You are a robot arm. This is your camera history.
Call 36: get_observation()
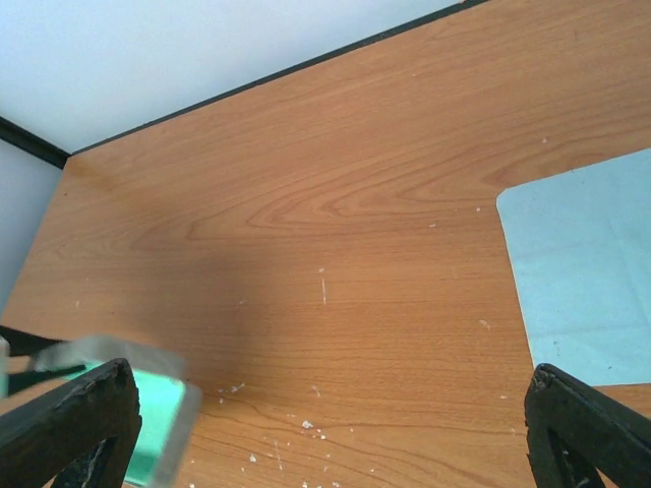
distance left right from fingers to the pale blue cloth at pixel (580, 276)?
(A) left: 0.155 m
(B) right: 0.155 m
(B)
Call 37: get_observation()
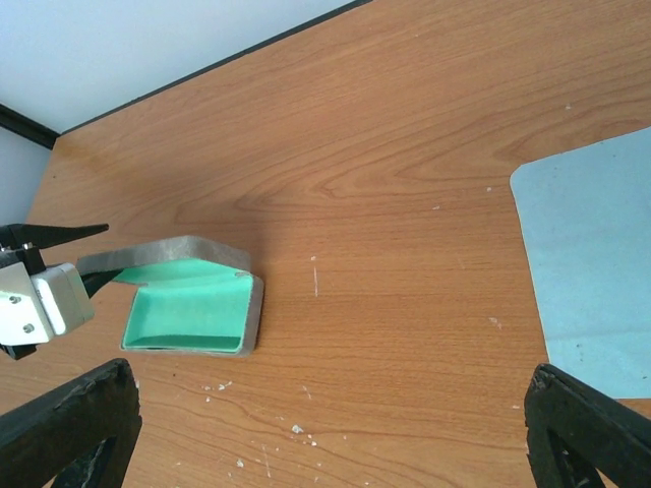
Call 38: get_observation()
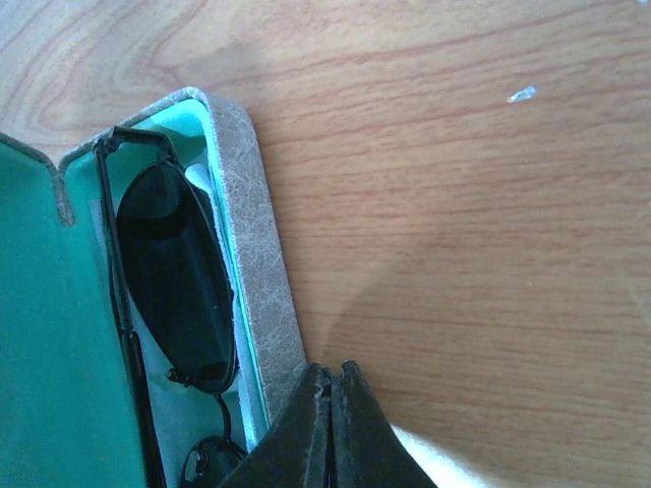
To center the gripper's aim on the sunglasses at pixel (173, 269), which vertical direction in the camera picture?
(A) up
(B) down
(A)
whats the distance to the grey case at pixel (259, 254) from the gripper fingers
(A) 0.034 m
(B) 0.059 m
(A)
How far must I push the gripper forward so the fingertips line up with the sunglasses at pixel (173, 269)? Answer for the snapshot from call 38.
0.012 m
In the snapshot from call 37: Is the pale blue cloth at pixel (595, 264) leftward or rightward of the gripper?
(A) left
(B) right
(B)
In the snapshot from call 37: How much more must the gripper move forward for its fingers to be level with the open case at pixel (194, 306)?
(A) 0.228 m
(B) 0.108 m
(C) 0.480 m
(A)
